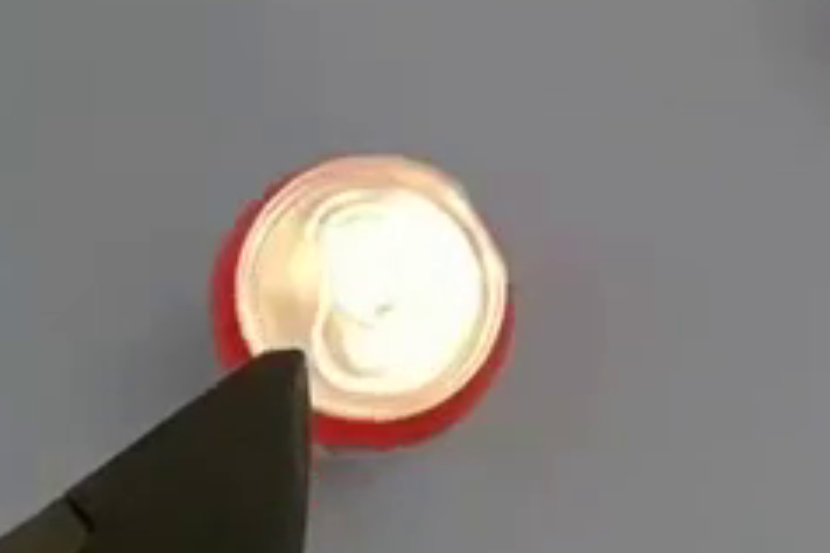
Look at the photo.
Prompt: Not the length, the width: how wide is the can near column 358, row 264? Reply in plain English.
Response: Side to side, the width of the can near column 358, row 264 is about 5.9 centimetres.

